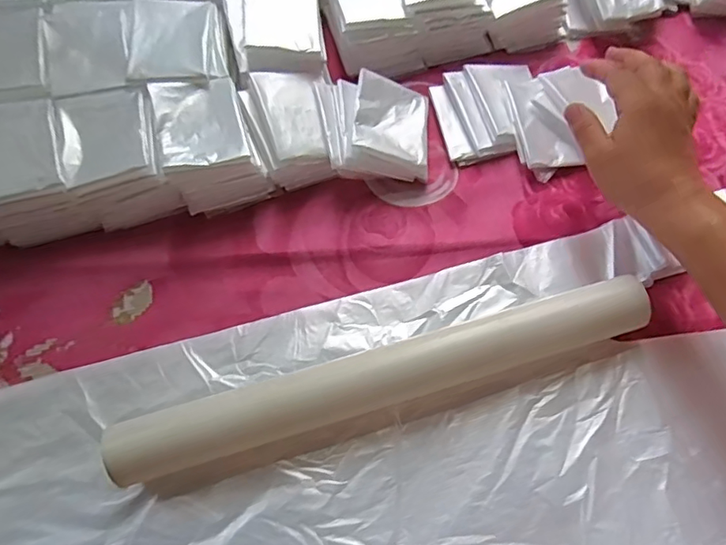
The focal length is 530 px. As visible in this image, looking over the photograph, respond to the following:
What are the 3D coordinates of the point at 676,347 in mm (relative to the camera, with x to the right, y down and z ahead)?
(226, 54, 360)

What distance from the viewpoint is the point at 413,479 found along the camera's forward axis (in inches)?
13.29

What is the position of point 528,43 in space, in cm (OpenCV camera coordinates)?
(15.8, -21.4, 50.6)

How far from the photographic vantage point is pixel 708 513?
311 millimetres

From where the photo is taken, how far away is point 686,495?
1.036 feet

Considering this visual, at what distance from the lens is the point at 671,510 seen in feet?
1.025

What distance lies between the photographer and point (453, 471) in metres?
0.337

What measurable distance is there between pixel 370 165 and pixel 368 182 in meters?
0.026

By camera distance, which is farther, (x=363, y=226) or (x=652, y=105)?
(x=363, y=226)

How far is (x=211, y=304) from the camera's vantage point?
16.26 inches

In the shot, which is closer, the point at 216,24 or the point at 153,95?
the point at 153,95

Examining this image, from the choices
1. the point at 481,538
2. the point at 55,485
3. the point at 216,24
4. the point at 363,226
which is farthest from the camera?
the point at 216,24

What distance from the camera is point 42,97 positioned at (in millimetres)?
437

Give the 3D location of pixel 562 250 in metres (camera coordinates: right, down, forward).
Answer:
(0.153, -0.016, 0.396)

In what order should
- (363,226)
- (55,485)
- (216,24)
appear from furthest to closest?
(216,24) > (363,226) > (55,485)

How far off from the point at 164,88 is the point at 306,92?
0.353 ft

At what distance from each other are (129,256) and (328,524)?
0.834 feet

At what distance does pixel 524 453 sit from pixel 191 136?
333 mm

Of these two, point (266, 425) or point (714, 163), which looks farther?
point (714, 163)

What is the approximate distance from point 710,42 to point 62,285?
1.978ft

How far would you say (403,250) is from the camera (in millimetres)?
418

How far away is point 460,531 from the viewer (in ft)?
1.058

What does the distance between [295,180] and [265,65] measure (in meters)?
0.102
